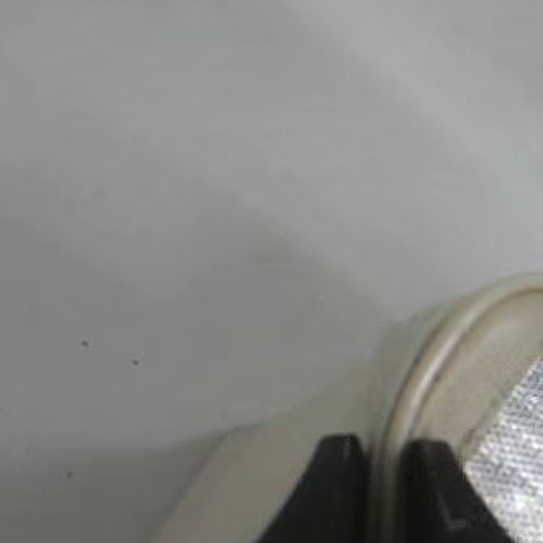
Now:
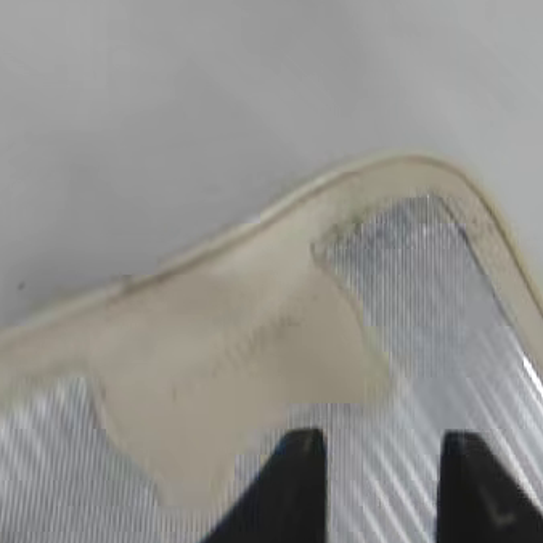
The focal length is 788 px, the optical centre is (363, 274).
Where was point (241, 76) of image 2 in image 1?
[133, 95]
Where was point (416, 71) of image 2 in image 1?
[372, 27]
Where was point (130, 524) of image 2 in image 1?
out of view
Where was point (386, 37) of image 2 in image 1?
out of view
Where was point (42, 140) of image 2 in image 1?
out of view
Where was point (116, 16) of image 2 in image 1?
out of view
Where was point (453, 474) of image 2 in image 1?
on the gripper
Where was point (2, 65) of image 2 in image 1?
out of view
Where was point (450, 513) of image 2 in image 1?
on the gripper
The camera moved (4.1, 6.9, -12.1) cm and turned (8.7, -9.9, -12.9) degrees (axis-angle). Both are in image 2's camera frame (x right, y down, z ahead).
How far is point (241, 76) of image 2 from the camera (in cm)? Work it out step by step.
Same point in image 1: (133, 95)
Lens distortion: small
Corrected for the turn = (133, 95) rotated by (-8.7, 9.9, 12.9) degrees = (308, 191)
Disparity in y = 191 - 76 = 115 px
Pixels from centre = 191 - 274 = -83 px
Depth = (focal length × move down - pixels from centre × move ahead) / disparity = (788 × 6.9 - (-83) × (-12.1)) / 115 = (5437.2 - 1004.3) / 115 = 4432.9 / 115 = 38.5 cm
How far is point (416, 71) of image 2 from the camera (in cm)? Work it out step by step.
Same point in image 1: (372, 27)
Lens distortion: small
Corrected for the turn = (372, 27) rotated by (-8.7, 9.9, 12.9) degrees = (548, 172)
Disparity in x = 548 - 416 = 132 px
Pixels from centre = 548 - 363 = 185 px
Depth = (focal length × move right - pixels from centre × move ahead) / disparity = (788 × 4.1 - 185 × (-12.1)) / 132 = (3230.8 - (-2238.5)) / 132 = 5469.3 / 132 = 41.4 cm
